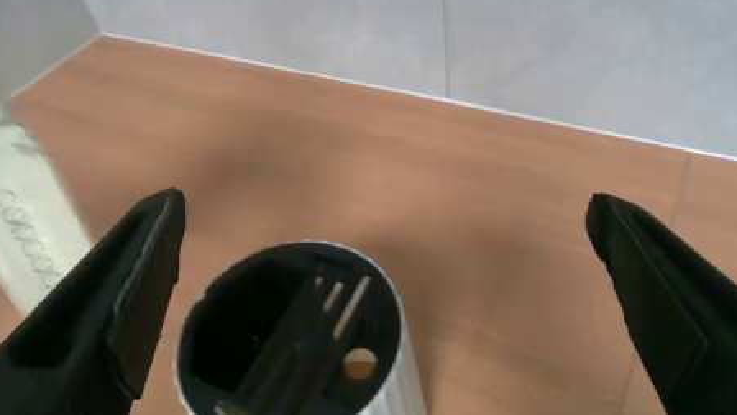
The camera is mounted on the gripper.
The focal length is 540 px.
Prompt: Which of the surface at column 465, row 146 or the surface at column 334, row 282 is the shorter distance from the camera?
Response: the surface at column 334, row 282

Prompt: Give the depth of the surface at column 299, row 222 relative to the camera.
Response: about 66.8 cm

Prompt: How much farther than the surface at column 375, row 322 is the surface at column 647, row 43 from the camera?
Response: about 28.3 cm

Prompt: Depth of the surface at column 422, row 278 from the viewer?
Response: about 58.7 cm

Prompt: Is the gap between the camera and the surface at column 343, row 317 smaller than 16 cm? (yes/no)
Response: no

